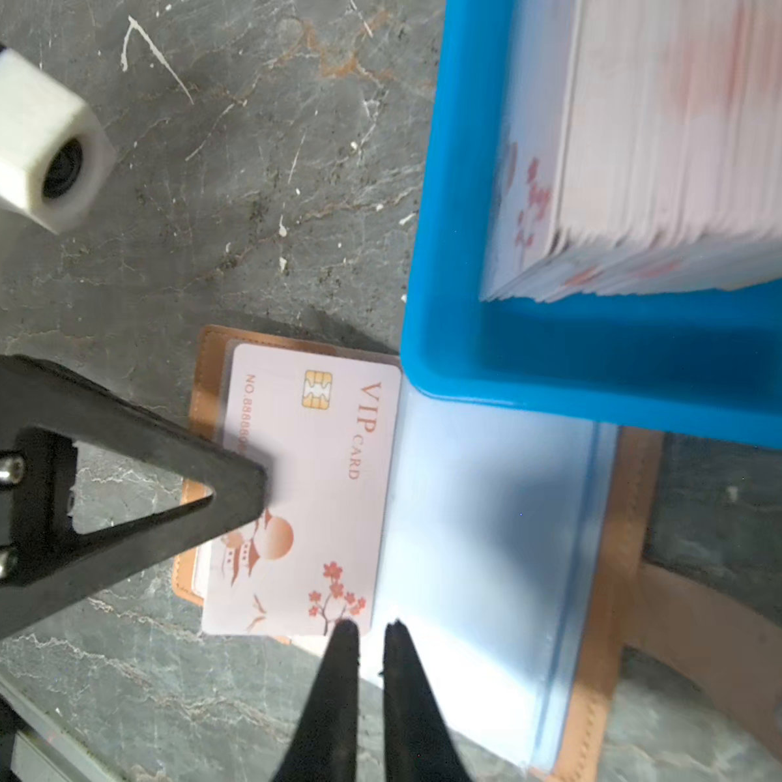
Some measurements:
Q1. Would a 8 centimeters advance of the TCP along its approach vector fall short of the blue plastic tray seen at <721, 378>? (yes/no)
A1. no

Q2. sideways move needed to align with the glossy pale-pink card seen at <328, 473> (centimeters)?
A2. Probably 1.7 centimeters left.

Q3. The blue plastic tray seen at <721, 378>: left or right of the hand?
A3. Pretty sure it's right.

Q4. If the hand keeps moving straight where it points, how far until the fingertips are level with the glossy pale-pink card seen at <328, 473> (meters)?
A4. 0.057 meters ahead.

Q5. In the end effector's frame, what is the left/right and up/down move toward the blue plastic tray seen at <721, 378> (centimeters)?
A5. Move 8.9 centimeters right and 4.0 centimeters up.

